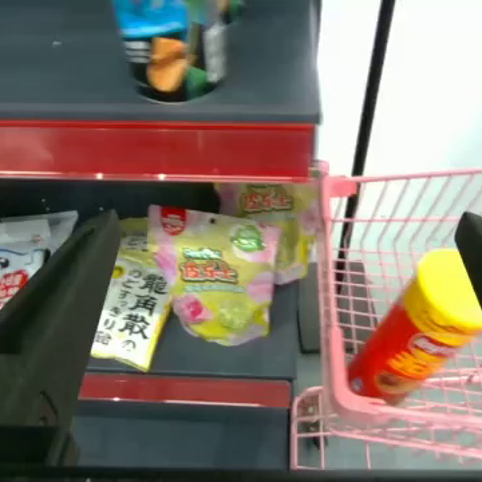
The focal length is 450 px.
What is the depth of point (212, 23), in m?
0.28
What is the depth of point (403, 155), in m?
1.85
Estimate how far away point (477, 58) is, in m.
2.28
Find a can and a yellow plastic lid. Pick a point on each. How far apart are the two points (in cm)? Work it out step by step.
Can: pixel (434, 320), depth ≈ 34.1 cm
Yellow plastic lid: pixel (443, 276), depth ≈ 34.7 cm
Offset in the image plane ≈ 3.5 cm
Depth offset = 34.7 − 34.1 = 0.6 cm
Total distance = √(offset in the image plane² + depth offset²) = √(3.5² + 0.6²) = 3.6 cm
